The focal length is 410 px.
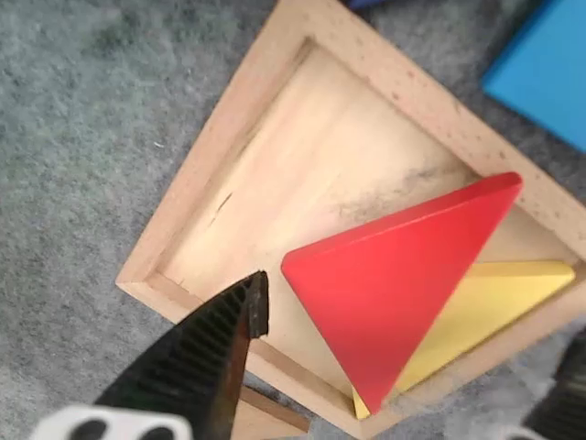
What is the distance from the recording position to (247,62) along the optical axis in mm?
111

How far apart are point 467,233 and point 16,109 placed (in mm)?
150

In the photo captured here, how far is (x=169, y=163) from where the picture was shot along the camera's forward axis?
0.456ft

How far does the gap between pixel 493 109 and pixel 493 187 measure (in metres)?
0.023

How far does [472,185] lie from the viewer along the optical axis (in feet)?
0.381

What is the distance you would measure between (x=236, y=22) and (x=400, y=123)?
0.178 feet

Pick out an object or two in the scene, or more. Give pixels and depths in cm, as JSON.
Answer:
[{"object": "wooden tray", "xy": [229, 175], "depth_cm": 13.7}, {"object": "yellow triangle", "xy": [493, 303], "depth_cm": 13.4}, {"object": "red triangle", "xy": [403, 284], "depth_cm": 12.6}]

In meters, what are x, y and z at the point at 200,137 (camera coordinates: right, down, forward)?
(-0.031, -0.025, 0.125)

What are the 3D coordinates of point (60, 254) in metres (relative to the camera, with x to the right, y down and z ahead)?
(-0.097, 0.014, 0.167)

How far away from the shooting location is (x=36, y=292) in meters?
0.181

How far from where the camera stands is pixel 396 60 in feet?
0.349

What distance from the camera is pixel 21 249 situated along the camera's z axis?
17.0 centimetres

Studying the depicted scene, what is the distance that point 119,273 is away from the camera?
15.4cm

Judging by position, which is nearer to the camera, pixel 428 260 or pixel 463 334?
pixel 428 260

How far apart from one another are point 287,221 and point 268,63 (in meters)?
0.052

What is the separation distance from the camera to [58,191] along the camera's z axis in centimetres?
15.2

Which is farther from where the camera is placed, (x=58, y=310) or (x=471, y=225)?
(x=58, y=310)

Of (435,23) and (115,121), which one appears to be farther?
(115,121)
